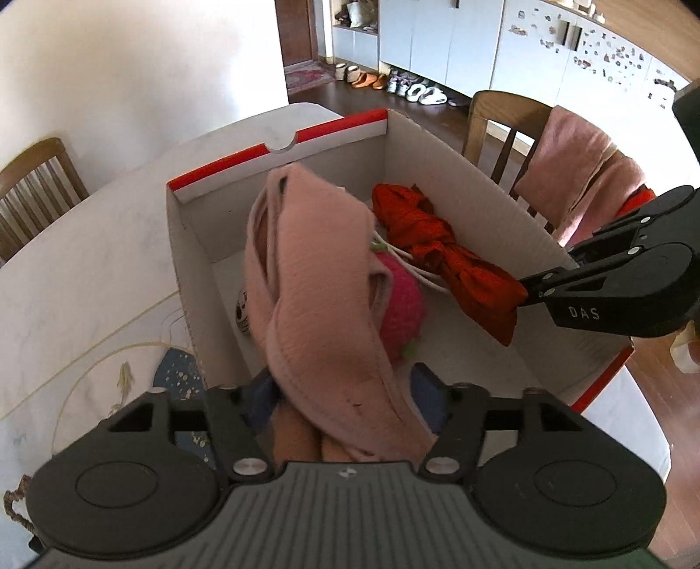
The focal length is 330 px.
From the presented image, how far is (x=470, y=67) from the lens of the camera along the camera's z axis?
150.8cm

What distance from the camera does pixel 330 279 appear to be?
154 millimetres

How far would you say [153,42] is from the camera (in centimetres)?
66.6

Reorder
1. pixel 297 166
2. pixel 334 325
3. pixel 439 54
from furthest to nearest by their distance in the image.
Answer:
pixel 439 54 → pixel 297 166 → pixel 334 325

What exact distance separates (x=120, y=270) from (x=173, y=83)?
90.8 centimetres

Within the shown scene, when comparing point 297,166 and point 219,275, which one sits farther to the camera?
point 219,275

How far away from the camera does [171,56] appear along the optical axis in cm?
74.5

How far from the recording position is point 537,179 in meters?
0.515

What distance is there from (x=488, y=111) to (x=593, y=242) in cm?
48.8

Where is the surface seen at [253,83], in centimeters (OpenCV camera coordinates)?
(-34.6, -78.0, 101.1)

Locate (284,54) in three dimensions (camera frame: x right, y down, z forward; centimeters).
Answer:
(-54.9, -209.6, 228.9)

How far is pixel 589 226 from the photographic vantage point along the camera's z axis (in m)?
0.446

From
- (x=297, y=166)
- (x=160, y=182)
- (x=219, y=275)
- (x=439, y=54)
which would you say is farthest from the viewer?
(x=439, y=54)

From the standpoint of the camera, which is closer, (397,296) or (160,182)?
(397,296)

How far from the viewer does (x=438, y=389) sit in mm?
101

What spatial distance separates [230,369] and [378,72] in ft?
8.655

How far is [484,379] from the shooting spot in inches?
9.18

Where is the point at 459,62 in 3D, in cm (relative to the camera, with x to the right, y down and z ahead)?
(68.5, -139.9, 154.6)

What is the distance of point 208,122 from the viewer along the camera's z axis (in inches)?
40.15

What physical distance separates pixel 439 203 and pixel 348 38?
2.738 metres

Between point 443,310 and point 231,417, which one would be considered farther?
point 443,310

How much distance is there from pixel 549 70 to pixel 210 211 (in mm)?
1774

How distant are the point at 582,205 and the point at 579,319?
18.01 inches
